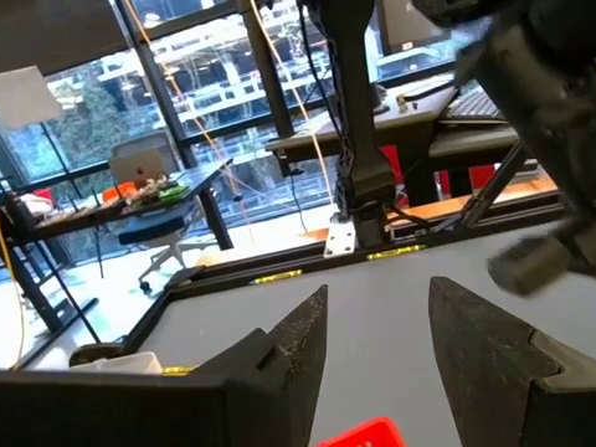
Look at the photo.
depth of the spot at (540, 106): 21.4 cm
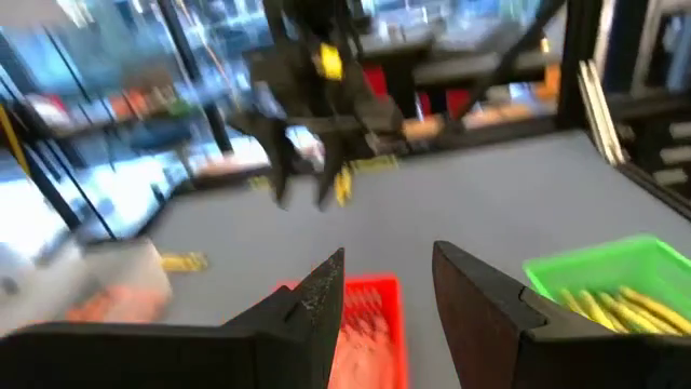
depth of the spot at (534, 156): 53.9 cm
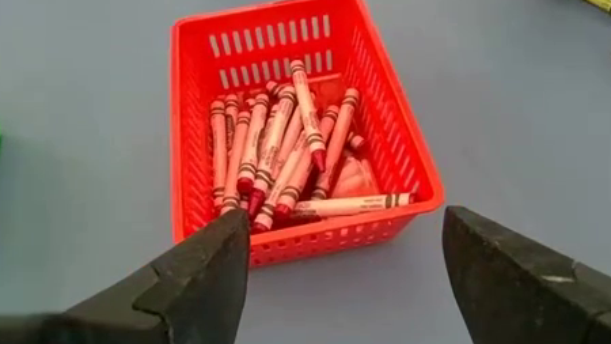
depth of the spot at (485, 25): 31.9 cm
